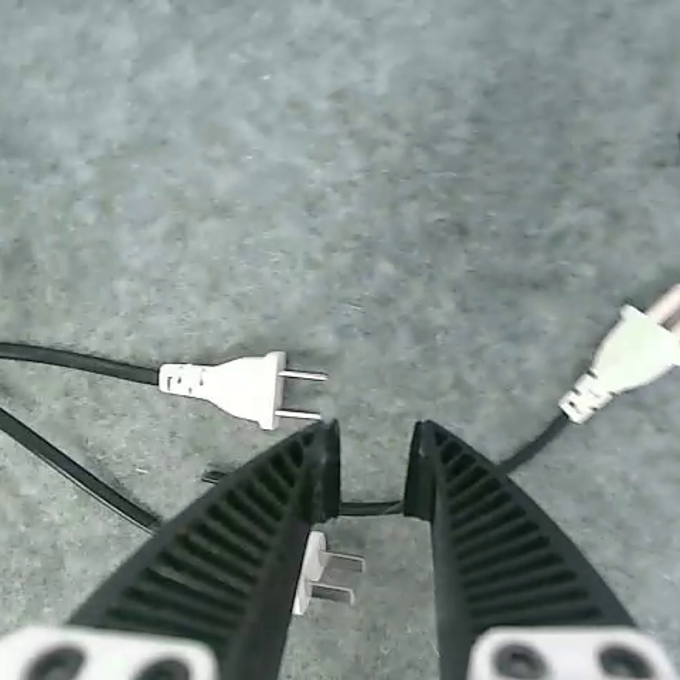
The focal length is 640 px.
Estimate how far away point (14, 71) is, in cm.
20.7
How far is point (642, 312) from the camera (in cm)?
20.7
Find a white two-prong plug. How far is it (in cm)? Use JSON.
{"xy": [318, 558], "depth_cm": 21.1}
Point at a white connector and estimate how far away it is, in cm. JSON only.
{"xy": [639, 350], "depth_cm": 19.2}
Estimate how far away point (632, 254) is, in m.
0.206
